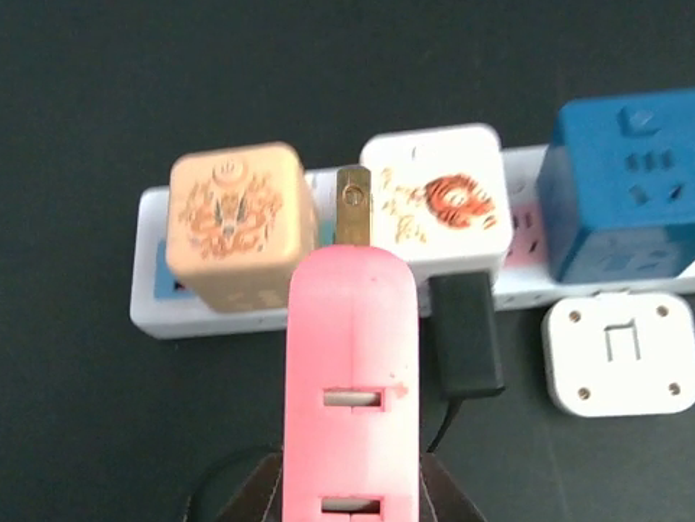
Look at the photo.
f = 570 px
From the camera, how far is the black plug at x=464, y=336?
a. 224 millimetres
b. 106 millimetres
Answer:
a
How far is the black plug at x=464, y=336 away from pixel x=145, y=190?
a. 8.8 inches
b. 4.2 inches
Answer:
a
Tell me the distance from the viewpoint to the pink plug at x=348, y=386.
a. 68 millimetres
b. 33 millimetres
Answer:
a
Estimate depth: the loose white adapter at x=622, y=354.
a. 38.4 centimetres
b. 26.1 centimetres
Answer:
b
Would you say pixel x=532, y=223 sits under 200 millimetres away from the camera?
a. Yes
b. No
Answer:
b
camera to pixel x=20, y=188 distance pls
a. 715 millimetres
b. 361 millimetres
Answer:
b
